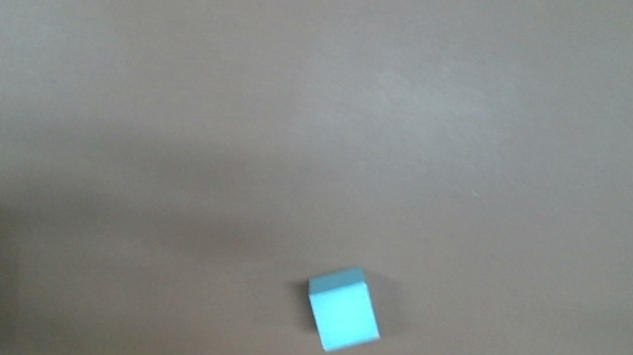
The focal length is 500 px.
the light blue block at x=338, y=296 - width: 2.3 in.
the light blue block at x=338, y=296 depth estimate: 19.8 in.
